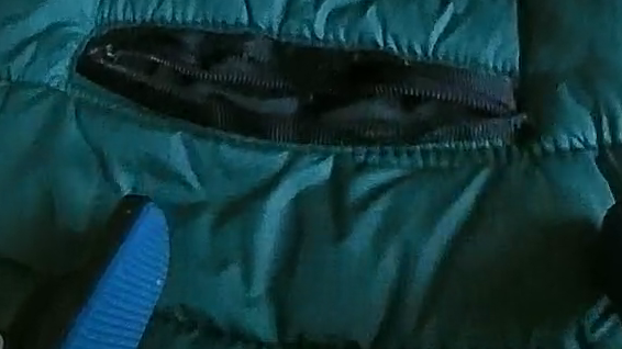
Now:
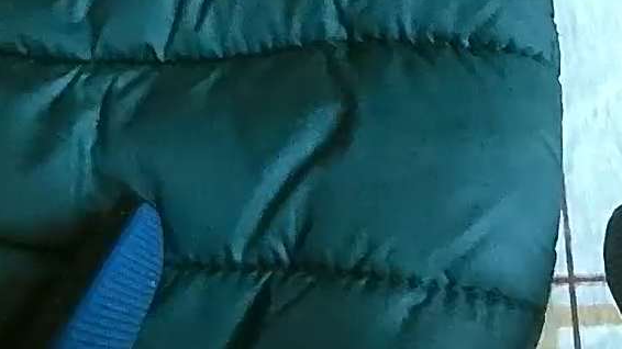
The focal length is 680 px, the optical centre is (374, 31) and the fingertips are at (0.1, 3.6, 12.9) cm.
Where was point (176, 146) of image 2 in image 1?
out of view
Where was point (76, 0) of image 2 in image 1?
[252, 270]
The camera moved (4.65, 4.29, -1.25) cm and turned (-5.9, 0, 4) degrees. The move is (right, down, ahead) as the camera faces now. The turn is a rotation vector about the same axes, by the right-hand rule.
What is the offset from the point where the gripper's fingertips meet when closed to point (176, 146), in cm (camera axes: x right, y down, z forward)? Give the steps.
Same point in image 1: out of view, so can't triangulate
Depth ≈ 11.9 cm
Right of the camera ≈ -3.6 cm
Down from the camera ≈ 2.1 cm
From the fingertips = (right, down, depth) - fingertips = (-3.6, 2.1, 11.9) - (0.1, 3.6, 12.9) = (-3.7, -1.5, -1.0) cm
Would the fingertips close on that exact spot? maybe
